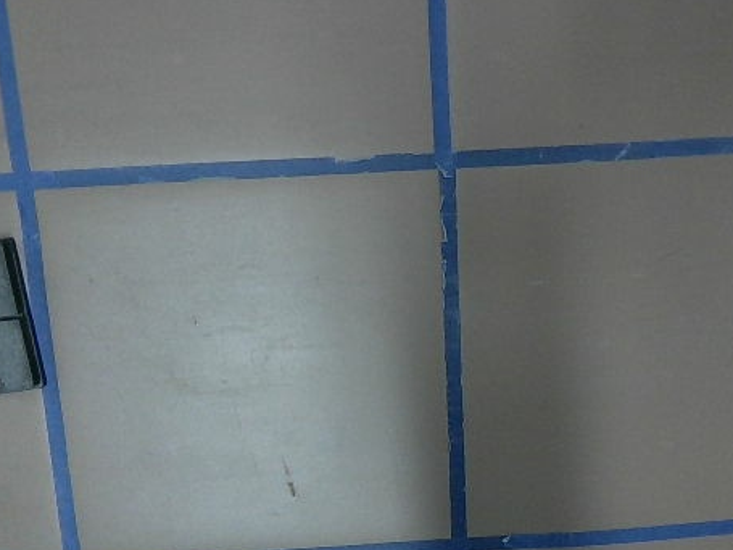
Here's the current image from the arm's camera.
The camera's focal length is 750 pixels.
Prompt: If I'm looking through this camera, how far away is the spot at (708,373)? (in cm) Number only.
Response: 45.1

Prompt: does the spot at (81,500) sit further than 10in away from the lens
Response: yes

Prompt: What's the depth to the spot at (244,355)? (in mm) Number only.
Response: 452

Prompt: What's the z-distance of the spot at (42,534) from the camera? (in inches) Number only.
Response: 18.4

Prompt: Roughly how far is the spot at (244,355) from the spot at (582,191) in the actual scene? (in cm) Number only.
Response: 22.4

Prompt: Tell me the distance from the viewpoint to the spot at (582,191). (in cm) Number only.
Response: 43.8

